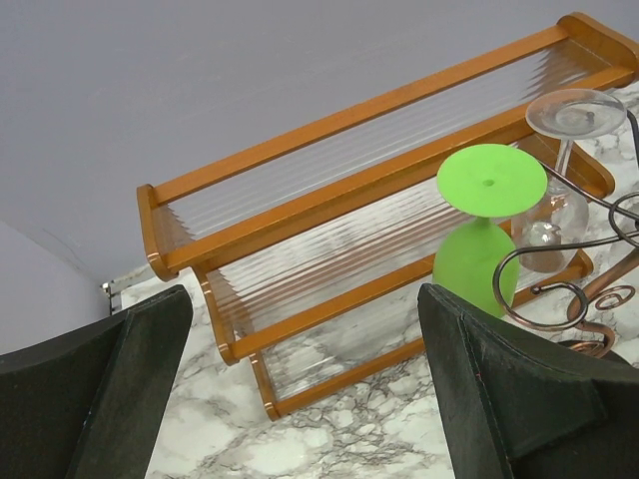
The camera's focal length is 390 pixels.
Input: Given the spot at [316, 363] and the spot at [555, 391], return the one closer to the camera. Tell me briefly.
Output: That's the spot at [555, 391].
Input: In three-dimensional space, how far apart are the spot at [130, 76] and the spot at [316, 363] in m? Tell me briefly.
Output: Around 0.448 metres.
Input: Let me know the depth of the spot at [4, 168]. Answer in m. Tell me briefly.
Output: I'd estimate 0.498 metres.
Input: please estimate depth for the spot at [518, 383]
Answer in m. Tell me briefly.
Output: Looks like 0.076 metres.
Input: Which lies at the greater depth: the spot at [79, 443] or the spot at [262, 395]? Tell me briefly.
Output: The spot at [262, 395].
Input: What's the depth of the spot at [130, 76] in this frame in m? Tell me briefly.
Output: The depth is 0.469 metres.
